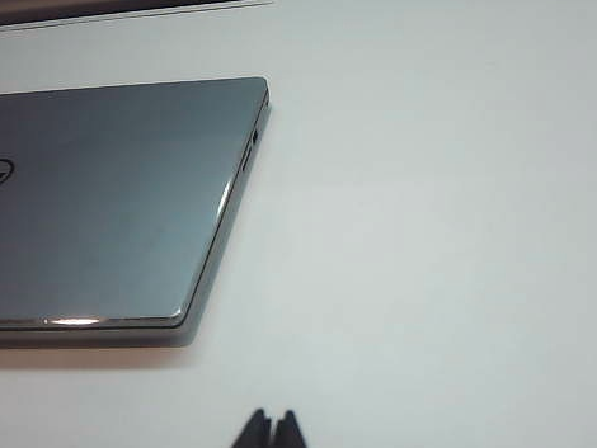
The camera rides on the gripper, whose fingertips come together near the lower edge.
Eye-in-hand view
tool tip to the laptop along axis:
21 cm
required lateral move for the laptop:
Left
